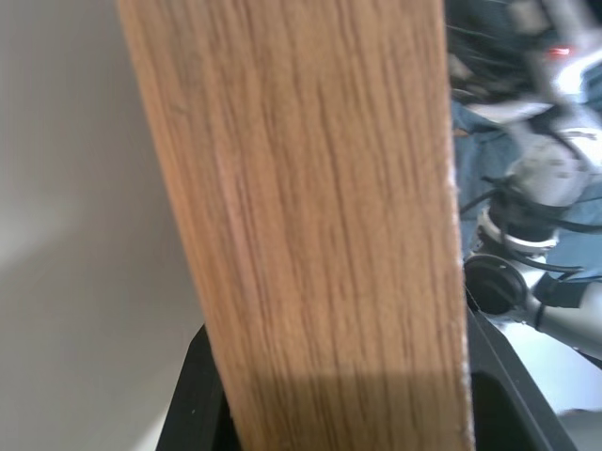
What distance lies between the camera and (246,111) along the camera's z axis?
51mm

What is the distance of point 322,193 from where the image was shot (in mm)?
50

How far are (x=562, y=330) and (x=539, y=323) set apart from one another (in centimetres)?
1.7

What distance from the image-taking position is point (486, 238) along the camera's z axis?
0.330 meters

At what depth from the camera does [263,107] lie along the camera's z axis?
0.050 metres

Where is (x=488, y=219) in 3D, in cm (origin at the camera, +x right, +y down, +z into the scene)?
(16.7, -0.7, 32.9)

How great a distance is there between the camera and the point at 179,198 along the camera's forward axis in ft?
0.175

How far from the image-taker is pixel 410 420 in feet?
0.181

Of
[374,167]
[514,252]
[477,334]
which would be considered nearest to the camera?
[374,167]

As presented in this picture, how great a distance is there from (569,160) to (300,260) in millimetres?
278

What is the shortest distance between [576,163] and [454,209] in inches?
10.52

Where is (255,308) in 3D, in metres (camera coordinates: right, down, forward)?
(-0.007, 0.012, 0.054)

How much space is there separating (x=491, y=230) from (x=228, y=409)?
0.320 metres

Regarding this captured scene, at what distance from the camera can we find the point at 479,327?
72 mm

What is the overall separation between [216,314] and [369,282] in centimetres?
2.3

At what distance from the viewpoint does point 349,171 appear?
49 millimetres

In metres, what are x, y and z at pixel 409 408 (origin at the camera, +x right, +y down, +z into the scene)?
(0.016, 0.027, 0.055)

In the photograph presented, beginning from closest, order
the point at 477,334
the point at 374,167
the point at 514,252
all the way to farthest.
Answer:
the point at 374,167 → the point at 477,334 → the point at 514,252

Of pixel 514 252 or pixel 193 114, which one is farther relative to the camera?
pixel 514 252

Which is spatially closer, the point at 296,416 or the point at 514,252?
the point at 296,416

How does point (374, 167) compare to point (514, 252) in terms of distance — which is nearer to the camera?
point (374, 167)

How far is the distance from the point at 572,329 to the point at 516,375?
31.0cm

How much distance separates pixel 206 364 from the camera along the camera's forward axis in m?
0.068
